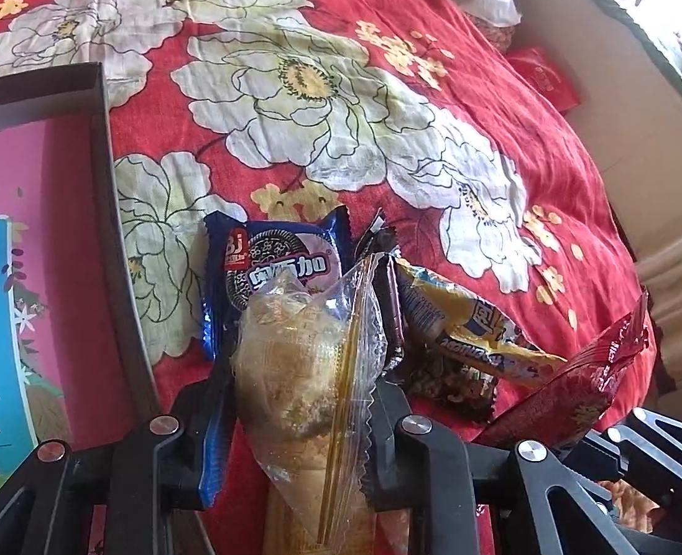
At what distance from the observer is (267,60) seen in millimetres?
231

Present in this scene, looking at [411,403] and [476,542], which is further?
[411,403]

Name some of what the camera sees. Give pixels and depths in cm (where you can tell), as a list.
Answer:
- blue cookie packet (278, 256): 16.5 cm
- long orange-wrapped cake (320, 537)
- clear-wrapped pastry (303, 356)
- yellow packet (464, 325): 17.0 cm
- grey tray (97, 125)

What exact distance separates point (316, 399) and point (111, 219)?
11.1 cm

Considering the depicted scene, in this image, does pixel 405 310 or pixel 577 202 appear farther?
pixel 577 202

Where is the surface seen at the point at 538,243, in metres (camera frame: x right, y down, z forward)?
(0.161, -0.025, 0.282)

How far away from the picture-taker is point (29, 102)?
14.1 centimetres

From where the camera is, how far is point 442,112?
0.263 metres

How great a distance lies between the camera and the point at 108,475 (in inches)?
2.40

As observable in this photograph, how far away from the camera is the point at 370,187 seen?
0.212 meters

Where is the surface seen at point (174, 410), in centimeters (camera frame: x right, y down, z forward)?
(-3.9, 3.2, 8.1)

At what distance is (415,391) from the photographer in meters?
0.180

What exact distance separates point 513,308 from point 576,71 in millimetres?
1522

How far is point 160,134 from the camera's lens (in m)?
0.184

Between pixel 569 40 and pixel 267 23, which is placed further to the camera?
pixel 569 40

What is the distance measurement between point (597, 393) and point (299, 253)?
128 mm

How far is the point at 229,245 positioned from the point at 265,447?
0.096 meters

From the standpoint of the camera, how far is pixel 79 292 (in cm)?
13.9
